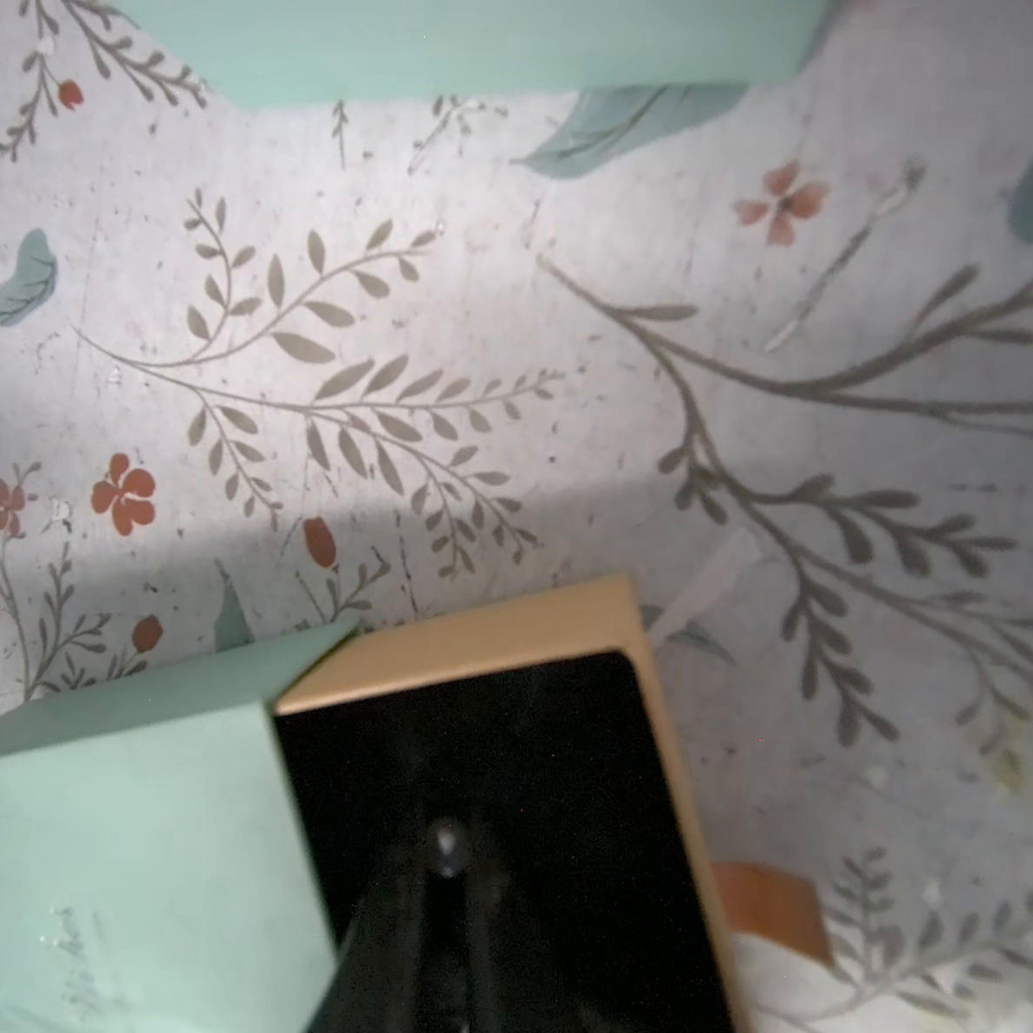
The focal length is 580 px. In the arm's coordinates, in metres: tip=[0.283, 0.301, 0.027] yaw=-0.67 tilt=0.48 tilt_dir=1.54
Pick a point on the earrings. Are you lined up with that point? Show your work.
Earrings: at (446, 847)
Spot straight below the gripper: (483, 788)
Gap right in the picture ≈ 0.001 m
Gap up in the picture ≈ 0.006 m (measured in the arm's xy plane; from this camera angle, the point appears below the landing spot)
Picture right, in the arm's axes = (cos(yaw), sin(yaw)) = (cos(-0.67), sin(-0.67)) = (0.784, -0.621)
Picture up, in the arm's axes = (-sin(yaw), cos(yaw)) = (0.621, 0.784)
Move = gap right × picture right + gap up × picture up = 0.001 × (0.784, -0.621) + 0.006 × (0.621, 0.784) = (0.005, 0.004) m
Target = tip + move = (0.283, 0.301) + (0.005, 0.004) = (0.288, 0.305) m
Distance to move = √(0.005² + 0.004²) = 0.006 m
Lined up (within 0.02 m)? 0.006 < 0.02, so yes
